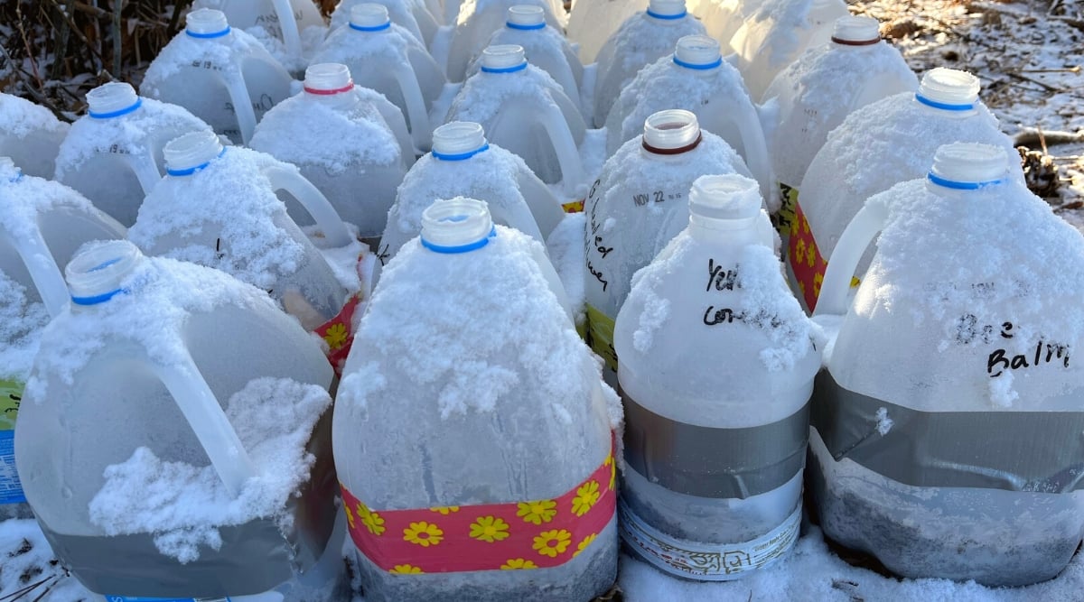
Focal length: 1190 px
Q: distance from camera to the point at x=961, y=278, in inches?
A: 26.3 inches
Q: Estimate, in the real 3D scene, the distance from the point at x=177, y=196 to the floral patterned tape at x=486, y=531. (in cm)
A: 33.0 centimetres
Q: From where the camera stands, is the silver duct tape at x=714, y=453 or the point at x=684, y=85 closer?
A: The silver duct tape at x=714, y=453
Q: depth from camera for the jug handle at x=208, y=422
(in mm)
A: 656 millimetres
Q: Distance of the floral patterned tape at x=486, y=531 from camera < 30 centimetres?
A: Nope
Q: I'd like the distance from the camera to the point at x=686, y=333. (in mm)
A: 688 millimetres
